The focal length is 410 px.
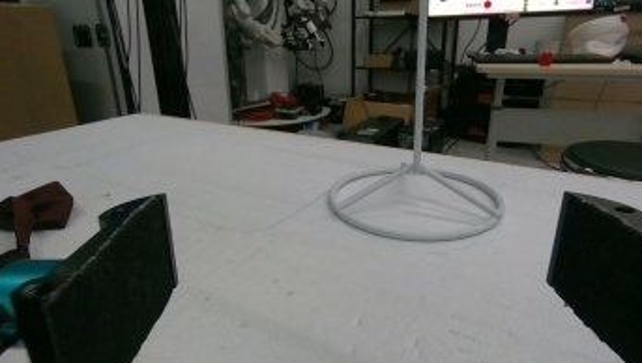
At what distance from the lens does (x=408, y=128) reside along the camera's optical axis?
1.861 meters

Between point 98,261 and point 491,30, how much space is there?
1.885 meters

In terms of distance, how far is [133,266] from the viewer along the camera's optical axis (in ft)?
0.244

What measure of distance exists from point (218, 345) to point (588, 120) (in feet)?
6.086

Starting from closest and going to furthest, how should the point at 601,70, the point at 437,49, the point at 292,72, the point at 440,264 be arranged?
the point at 440,264
the point at 601,70
the point at 437,49
the point at 292,72

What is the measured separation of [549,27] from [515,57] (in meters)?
1.395

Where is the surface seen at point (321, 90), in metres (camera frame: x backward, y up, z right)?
(-3.410, 0.752, -0.001)

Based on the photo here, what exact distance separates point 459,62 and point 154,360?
3167 millimetres

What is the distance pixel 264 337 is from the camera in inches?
7.41

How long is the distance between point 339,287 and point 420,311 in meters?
0.045

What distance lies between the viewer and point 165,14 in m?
1.356

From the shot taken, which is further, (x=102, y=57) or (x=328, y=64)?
(x=328, y=64)

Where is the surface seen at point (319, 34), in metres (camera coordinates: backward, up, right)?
(-3.198, 1.142, -0.015)

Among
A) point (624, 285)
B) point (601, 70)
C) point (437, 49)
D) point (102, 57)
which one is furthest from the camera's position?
point (437, 49)

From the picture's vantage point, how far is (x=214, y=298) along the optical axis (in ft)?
0.711

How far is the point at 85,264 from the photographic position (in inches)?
2.41

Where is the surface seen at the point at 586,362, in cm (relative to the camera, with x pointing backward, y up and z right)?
(-17.1, -7.7, 11.3)

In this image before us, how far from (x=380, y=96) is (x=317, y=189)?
8.773ft

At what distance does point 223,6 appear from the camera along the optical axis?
273.0cm

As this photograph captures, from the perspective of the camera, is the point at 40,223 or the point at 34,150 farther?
the point at 34,150

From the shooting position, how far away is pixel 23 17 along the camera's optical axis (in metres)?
1.703

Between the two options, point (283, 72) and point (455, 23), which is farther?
point (283, 72)

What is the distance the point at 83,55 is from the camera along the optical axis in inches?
85.21
